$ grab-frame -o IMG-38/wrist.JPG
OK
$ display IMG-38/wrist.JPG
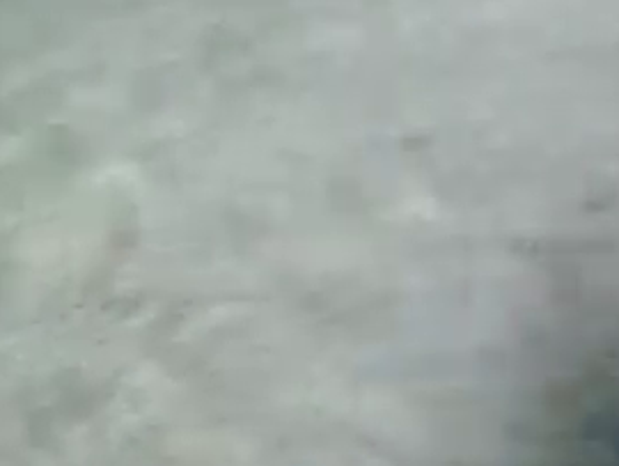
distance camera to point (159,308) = 24.6 cm
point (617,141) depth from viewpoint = 27.2 cm
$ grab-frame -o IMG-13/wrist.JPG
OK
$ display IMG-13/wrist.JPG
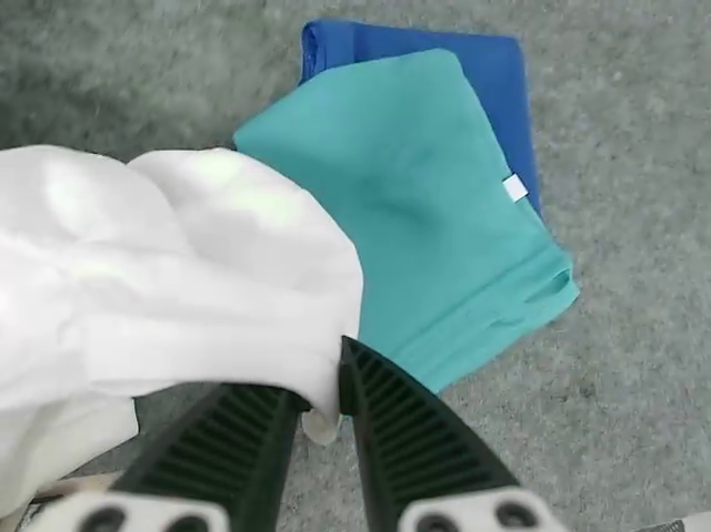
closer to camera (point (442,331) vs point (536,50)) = point (442,331)
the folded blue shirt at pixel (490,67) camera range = 30.3 cm
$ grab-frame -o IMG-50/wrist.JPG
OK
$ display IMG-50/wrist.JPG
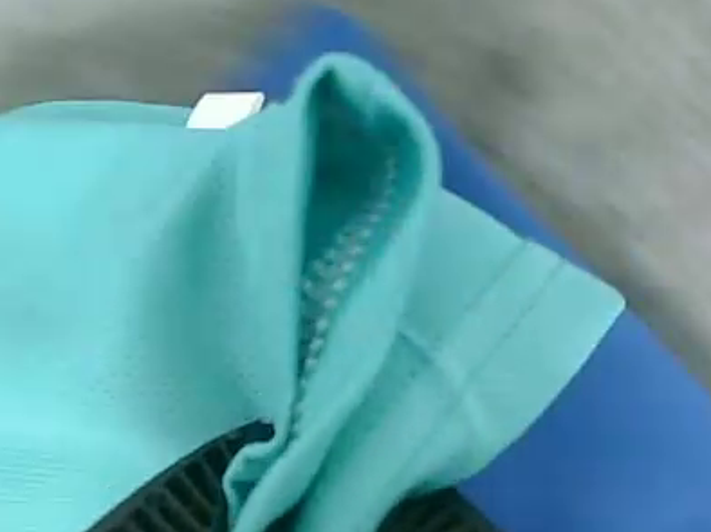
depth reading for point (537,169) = 22.0 cm
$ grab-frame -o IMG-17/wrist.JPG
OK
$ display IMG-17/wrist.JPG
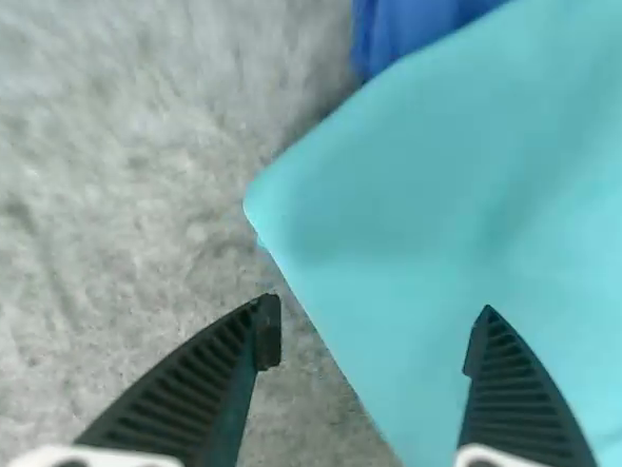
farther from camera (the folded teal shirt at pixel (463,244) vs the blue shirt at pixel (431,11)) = the folded teal shirt
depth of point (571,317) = 16.3 cm
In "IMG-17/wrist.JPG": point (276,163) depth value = 14.0 cm
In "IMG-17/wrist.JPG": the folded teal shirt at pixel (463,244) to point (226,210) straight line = 8.3 cm
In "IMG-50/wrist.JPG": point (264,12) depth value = 22.4 cm
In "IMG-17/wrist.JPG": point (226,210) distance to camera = 17.3 cm
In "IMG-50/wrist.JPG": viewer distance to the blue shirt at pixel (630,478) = 19.0 cm
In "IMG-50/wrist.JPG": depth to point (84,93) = 22.4 cm
